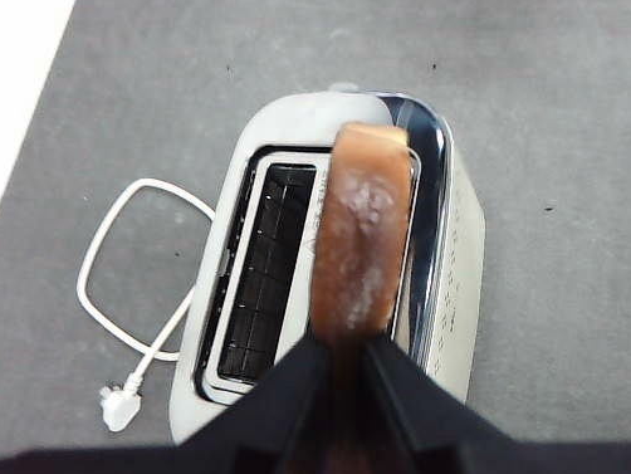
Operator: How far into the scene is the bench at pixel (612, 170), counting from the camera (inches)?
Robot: Roughly 18.4 inches.
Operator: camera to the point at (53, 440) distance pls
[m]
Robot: Roughly 0.616 metres.
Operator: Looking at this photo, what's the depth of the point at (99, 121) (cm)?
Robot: Roughly 72.6 centimetres.
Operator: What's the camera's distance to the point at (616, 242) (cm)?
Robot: Roughly 45.0 centimetres.
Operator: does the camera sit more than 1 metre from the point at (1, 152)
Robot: No.
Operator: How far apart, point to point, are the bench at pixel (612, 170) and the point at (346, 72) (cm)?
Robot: Roughly 28.2 centimetres.
